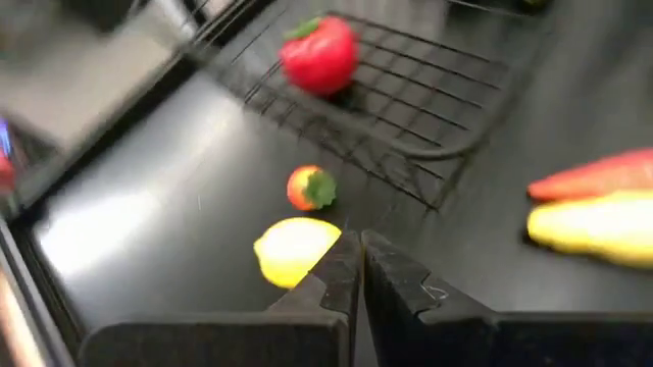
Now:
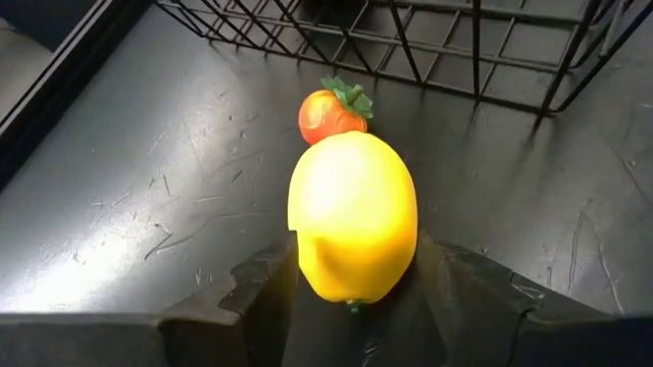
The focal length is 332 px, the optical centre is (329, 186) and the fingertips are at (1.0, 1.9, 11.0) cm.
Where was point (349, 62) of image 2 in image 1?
[330, 146]
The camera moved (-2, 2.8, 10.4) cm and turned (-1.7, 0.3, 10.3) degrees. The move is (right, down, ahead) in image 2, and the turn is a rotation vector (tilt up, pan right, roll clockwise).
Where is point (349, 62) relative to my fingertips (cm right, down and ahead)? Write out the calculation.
Same point in image 1: (330, 146)
Lens distortion: small
With the camera's turn undone = (330, 146) rotated by (1.7, -0.3, -10.3) degrees = (320, 137)
Disparity in y = 137 - 62 = 75 px
Pixels from centre = 137 - 186 = -49 px
Depth = (focal length * move down - pixels from centre * move ahead) / disparity = (332 * 2.8 - (-49) * 10.4) / 75 = (929.6 - (-509.6)) / 75 = 1439.2 / 75 = 19.2 cm
Right of the camera = (x - centre x) * depth / focal length = (349 - 329) * 19.2 / 332 = 1.2 cm
Down from the camera = (y - centre y) * depth / focal length = (62 - 186) * 19.2 / 332 = -7.2 cm
Offset = (right, down, depth) - fingertips = (1.2, -7.2, 19.2) - (1.0, 1.9, 11.0) = (0.2, -9.1, 8.2) cm
Would the fingertips close on that exact spot? no
